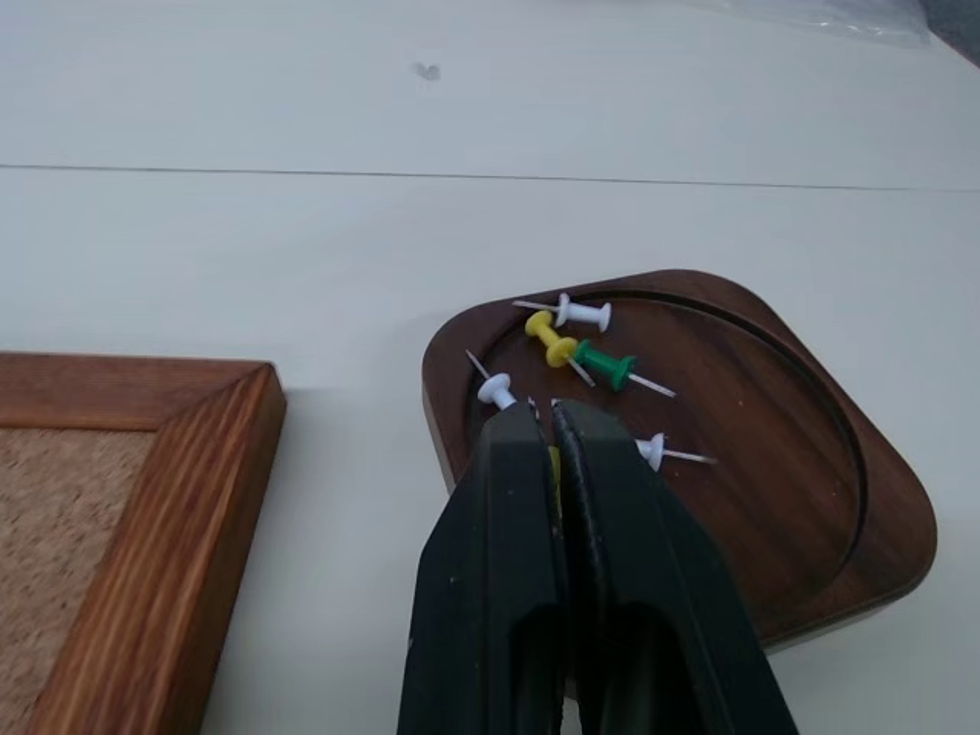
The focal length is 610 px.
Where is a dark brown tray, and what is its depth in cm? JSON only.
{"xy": [797, 504], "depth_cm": 14.2}
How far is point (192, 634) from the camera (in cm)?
10.4
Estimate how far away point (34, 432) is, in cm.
13.0
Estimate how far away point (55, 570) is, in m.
0.112
